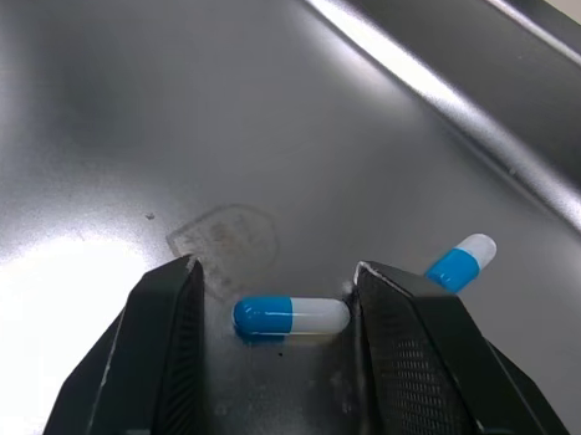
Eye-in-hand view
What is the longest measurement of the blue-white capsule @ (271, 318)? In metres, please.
0.024
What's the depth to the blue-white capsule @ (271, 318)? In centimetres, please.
9.8
